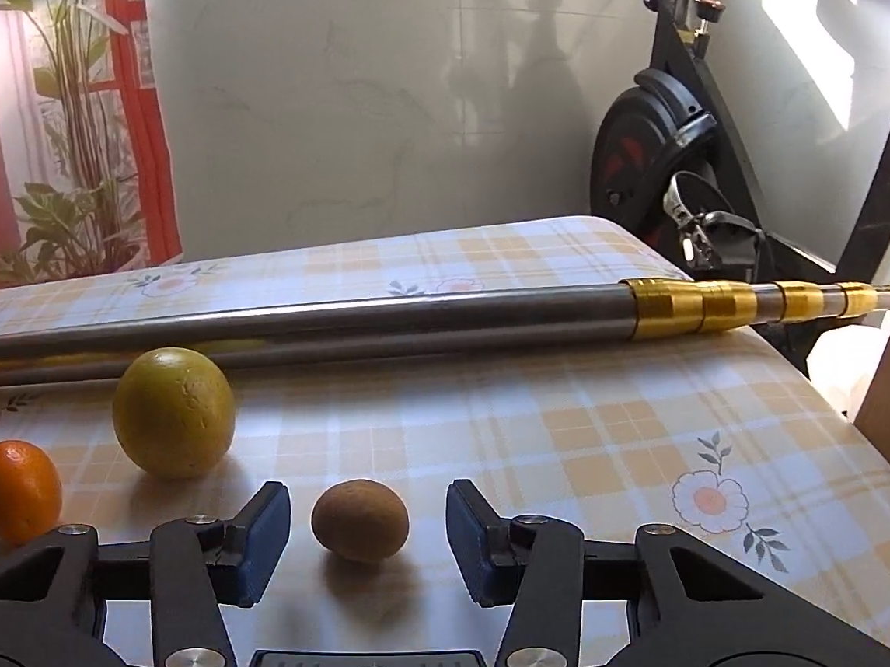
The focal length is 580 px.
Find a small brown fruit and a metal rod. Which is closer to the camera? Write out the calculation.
Small brown fruit: at (361, 524), depth ≈ 16.2 cm
Metal rod: at (633, 309), depth ≈ 25.1 cm
Depths: 16.2 < 25.1
Closer: small brown fruit
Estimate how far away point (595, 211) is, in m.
1.183
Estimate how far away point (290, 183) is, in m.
1.303
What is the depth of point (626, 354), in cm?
25.3
